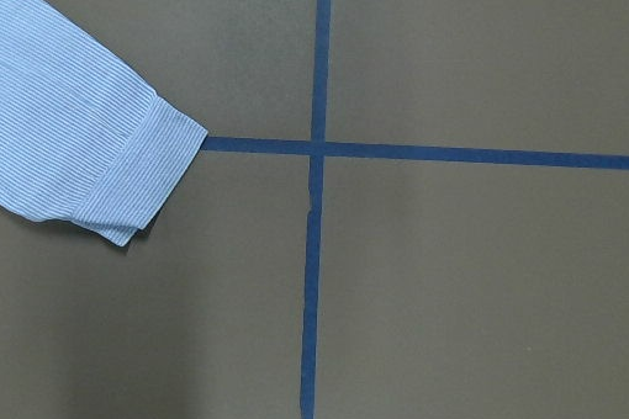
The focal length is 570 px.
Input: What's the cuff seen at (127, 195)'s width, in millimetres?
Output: 44 millimetres.
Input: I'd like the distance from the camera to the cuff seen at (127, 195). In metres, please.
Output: 0.391 metres.
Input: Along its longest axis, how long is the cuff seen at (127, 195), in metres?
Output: 0.101 metres.
